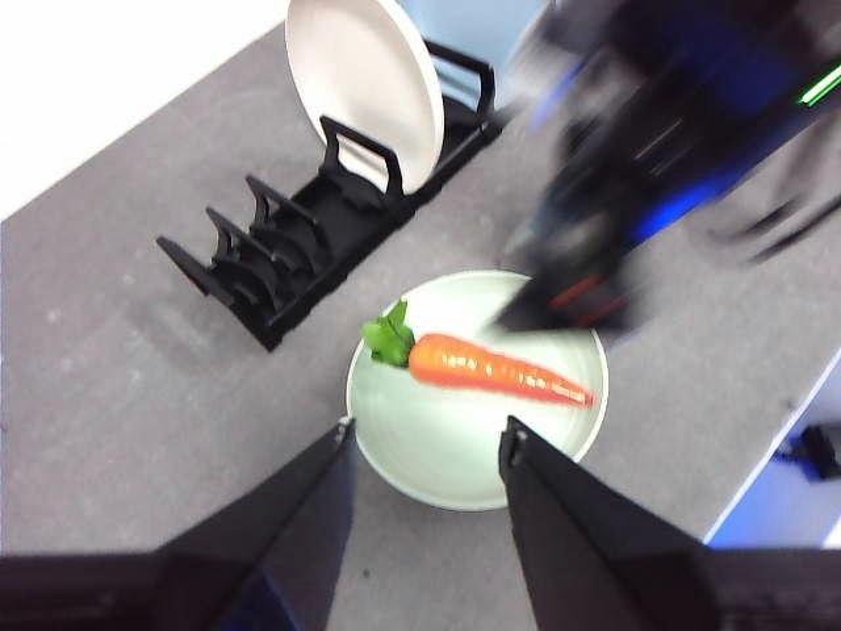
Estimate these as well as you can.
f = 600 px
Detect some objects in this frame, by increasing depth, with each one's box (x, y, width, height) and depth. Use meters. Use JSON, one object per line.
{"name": "white plate", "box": [346, 271, 262, 239], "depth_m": 0.462}
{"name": "orange toy carrot", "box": [363, 300, 230, 106], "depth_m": 0.467}
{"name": "white plate", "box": [285, 0, 159, 193], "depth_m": 0.551}
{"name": "black dish rack", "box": [156, 42, 346, 309], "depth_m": 0.574}

